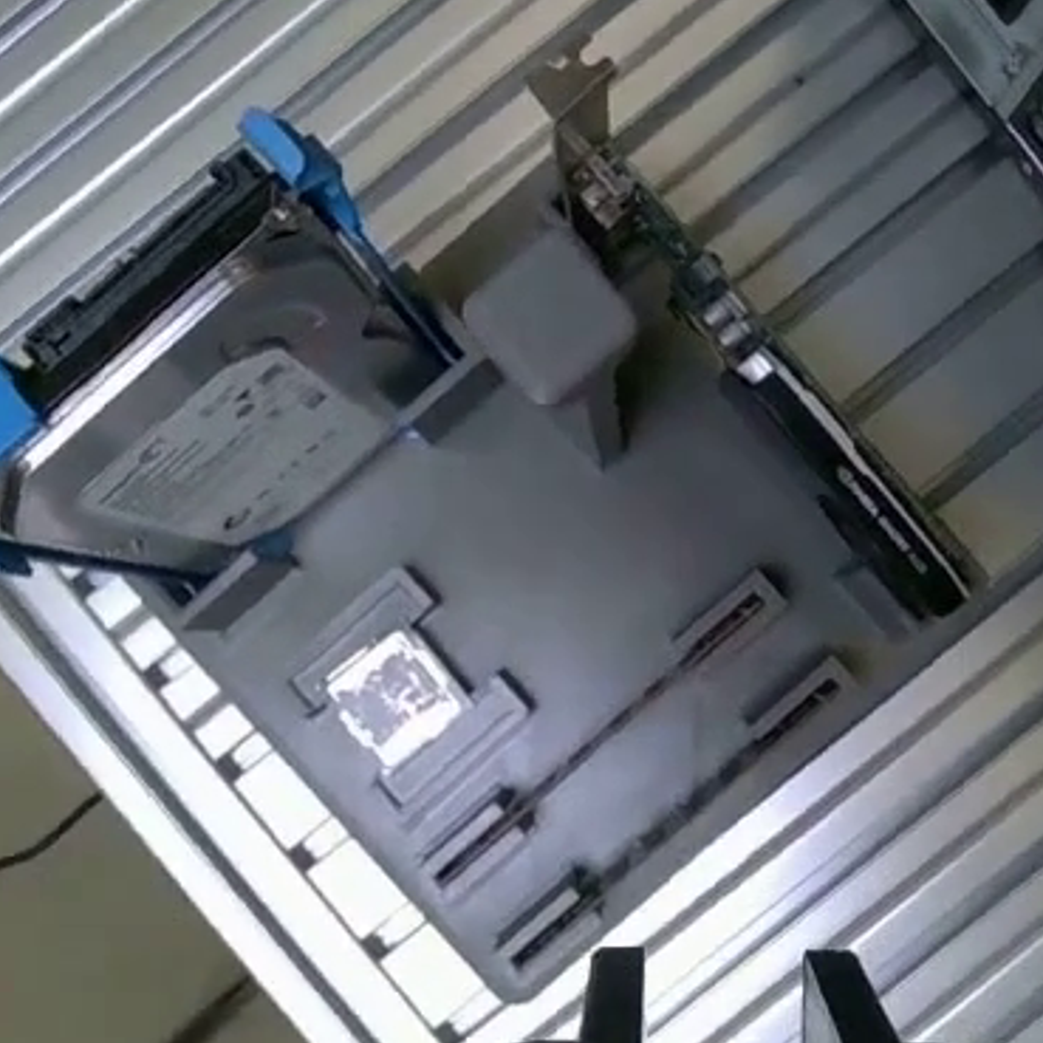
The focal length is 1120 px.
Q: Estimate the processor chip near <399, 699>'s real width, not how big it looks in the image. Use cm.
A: 3.7
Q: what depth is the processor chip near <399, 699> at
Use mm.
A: 359
